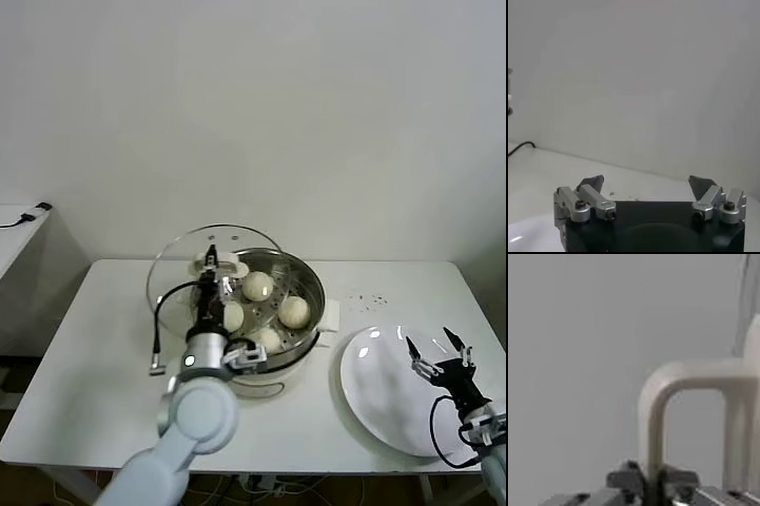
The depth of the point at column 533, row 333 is 566 millimeters.
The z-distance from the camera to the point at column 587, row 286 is 548 millimeters.
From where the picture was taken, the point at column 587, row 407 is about 576 millimeters away.
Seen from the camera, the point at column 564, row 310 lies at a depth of 557 millimeters.
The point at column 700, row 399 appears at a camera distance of 564 millimeters.
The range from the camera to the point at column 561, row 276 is 550 millimeters.
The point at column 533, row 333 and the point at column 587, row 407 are 96 millimeters apart.
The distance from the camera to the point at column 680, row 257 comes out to 533 millimeters.
